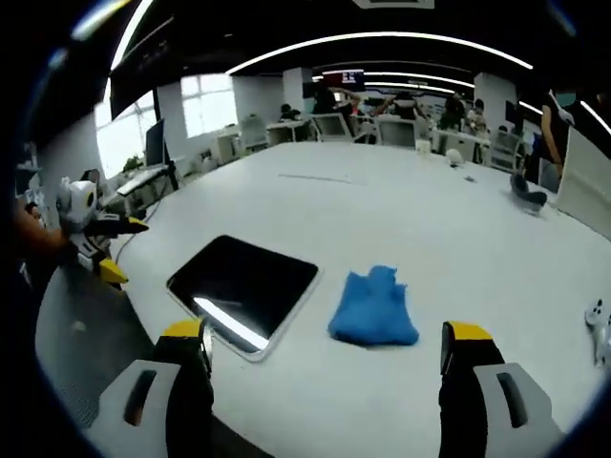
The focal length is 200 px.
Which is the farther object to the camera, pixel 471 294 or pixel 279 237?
pixel 279 237

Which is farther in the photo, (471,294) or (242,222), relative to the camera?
(242,222)

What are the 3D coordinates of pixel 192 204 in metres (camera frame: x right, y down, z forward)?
(-0.398, -0.095, 0.555)

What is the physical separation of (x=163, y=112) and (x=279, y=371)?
565.6 cm

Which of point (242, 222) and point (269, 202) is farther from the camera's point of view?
point (269, 202)

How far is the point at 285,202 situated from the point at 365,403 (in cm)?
43.9

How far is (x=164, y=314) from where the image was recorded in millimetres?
225

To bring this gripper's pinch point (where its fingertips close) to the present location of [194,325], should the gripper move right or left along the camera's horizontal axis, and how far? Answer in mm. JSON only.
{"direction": "left", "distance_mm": 75}

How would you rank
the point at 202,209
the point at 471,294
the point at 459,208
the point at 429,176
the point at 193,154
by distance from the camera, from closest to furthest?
the point at 471,294 → the point at 459,208 → the point at 202,209 → the point at 429,176 → the point at 193,154

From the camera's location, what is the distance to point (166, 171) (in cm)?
83.2

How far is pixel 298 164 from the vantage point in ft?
2.540

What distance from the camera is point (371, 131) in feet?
8.335

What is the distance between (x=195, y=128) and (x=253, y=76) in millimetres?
2731

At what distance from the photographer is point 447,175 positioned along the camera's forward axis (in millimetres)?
614

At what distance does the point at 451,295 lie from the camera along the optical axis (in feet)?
0.731

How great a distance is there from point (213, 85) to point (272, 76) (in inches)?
93.48

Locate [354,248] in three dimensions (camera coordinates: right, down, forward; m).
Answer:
(0.063, 0.023, 0.325)

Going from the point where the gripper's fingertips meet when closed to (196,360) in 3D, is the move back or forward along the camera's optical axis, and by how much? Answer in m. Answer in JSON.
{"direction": "back", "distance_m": 0.067}

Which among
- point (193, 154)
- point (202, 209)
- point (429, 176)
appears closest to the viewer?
point (202, 209)

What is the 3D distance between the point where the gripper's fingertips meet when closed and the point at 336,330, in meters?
0.082

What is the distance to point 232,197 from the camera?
0.550 meters

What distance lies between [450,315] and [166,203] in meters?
0.878

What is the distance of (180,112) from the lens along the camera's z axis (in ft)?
11.538

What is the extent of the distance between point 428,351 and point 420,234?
0.746 feet

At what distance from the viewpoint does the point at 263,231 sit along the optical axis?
38.8 cm

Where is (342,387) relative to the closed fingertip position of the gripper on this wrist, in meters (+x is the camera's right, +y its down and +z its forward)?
(0.014, 0.094, 0.025)

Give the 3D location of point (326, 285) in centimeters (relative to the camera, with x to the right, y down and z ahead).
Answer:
(1.3, 7.0, 26.6)
